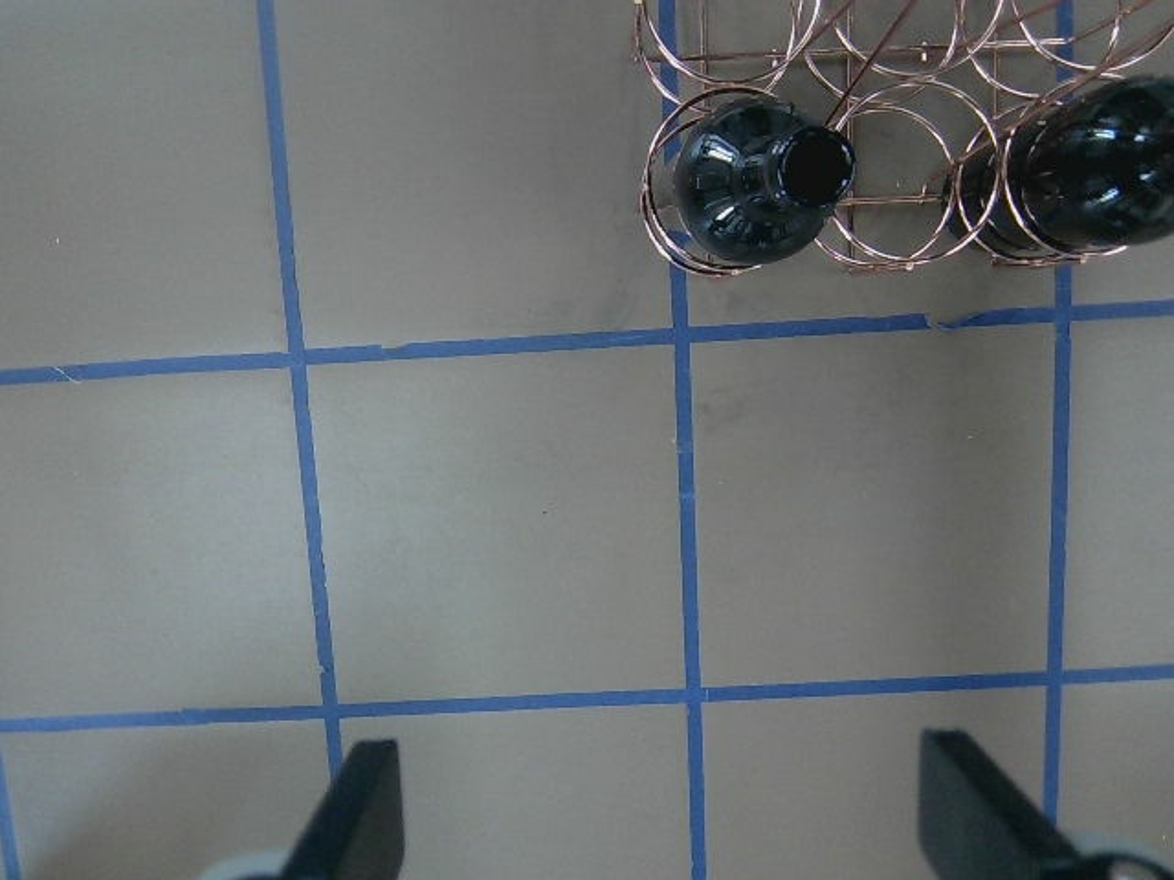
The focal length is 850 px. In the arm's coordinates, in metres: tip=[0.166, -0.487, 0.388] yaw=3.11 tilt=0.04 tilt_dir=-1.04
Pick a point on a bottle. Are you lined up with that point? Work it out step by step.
Bottle: at (789, 182)
Going straight down, the gripper lands at: (624, 482)
Error right in the picture ≈ 0.052 m
Error up in the picture ≈ 0.131 m
Picture right, in the arm's axes = (cos(yaw), sin(yaw)) = (cos(3.11), sin(3.11)) = (-1.000, 0.032)
Picture up, in the arm's axes = (-sin(yaw), cos(yaw)) = (-0.032, -1.000)
Move = error right * picture right + error up * picture up = 0.052 * (-1.000, 0.032) + 0.131 * (-0.032, -1.000) = (-0.056, -0.129) m
Goal = tip + move = (0.166, -0.487) + (-0.056, -0.129) = (0.110, -0.616) m
Distance to move = sqrt((-0.056)^2 + (-0.129)^2) = 0.141 m
Lined up (within 0.02 m)? 0.141 >= 0.02, so no
